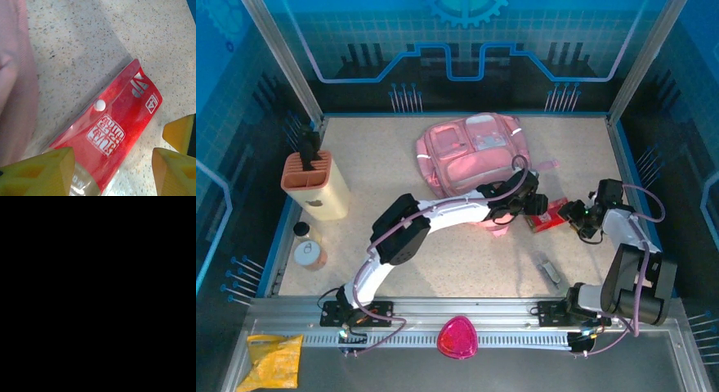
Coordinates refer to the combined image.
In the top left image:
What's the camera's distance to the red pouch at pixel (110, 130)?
0.178 m.

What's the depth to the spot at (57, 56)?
0.175 m.

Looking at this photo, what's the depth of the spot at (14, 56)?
0.152 m.

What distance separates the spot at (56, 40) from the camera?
0.178 m.

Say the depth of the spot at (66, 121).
0.168 m.

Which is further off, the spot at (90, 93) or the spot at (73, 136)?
The spot at (90, 93).

